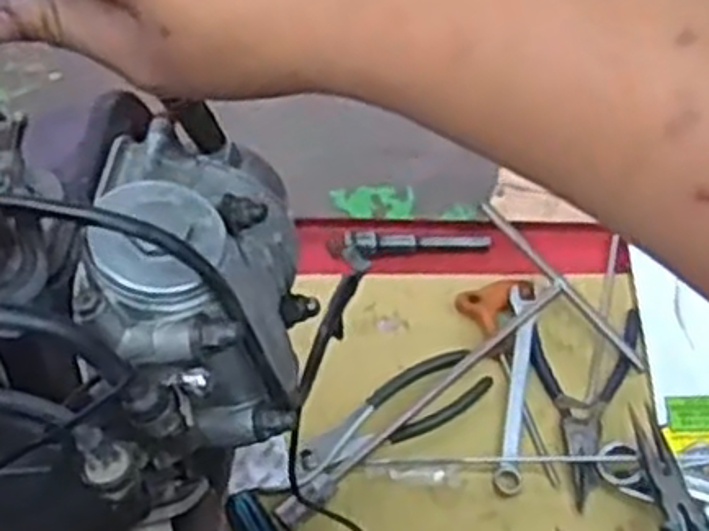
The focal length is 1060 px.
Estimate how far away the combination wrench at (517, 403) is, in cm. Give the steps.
Edge pixels: (522, 288), (505, 496)
Physical size parallel to the image plane ≈ 16.3 cm
Size in pixels = √((522 - 505)² + (496 - 288)²) = 209 px
Depth = focal length × physical size / size in pixels = 1060 × 16.3 / 209 = 82.7 cm
